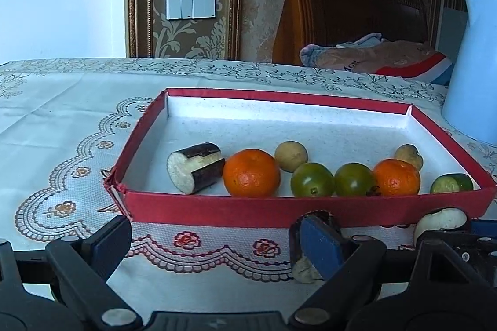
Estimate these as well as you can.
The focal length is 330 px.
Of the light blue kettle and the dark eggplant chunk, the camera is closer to the dark eggplant chunk.
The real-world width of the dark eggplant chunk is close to 4.4 centimeters.
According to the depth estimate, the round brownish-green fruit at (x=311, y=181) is 23.4 centimeters from the camera.
